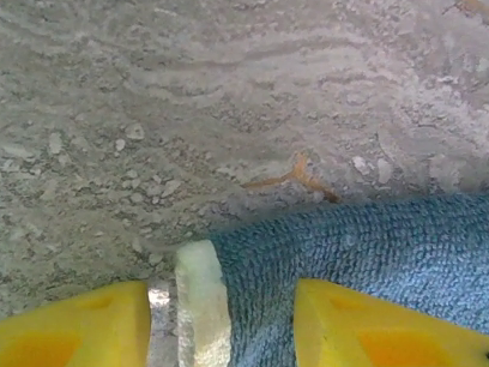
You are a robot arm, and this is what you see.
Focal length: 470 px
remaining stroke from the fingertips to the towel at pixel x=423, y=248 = 0.7 cm
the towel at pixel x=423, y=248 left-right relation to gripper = Right
